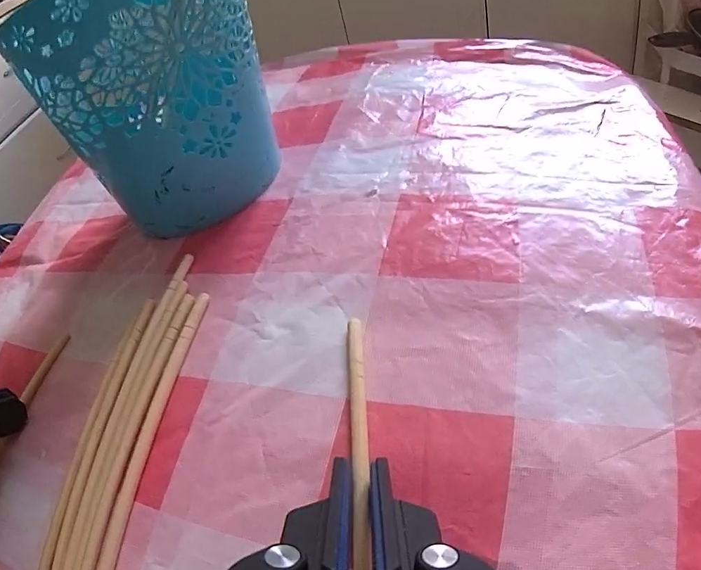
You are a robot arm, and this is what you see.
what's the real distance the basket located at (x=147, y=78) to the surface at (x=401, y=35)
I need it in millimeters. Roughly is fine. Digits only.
1053

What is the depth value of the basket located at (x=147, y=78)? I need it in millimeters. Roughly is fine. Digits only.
159

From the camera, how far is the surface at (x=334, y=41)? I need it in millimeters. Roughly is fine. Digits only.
1084

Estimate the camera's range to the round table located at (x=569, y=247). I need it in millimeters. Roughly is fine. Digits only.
166

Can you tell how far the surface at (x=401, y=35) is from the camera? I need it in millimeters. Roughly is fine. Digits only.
1012

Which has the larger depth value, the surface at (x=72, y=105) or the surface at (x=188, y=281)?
surface at (x=188, y=281)

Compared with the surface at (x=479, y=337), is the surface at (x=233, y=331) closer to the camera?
No.

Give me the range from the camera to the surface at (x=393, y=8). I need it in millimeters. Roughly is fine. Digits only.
953

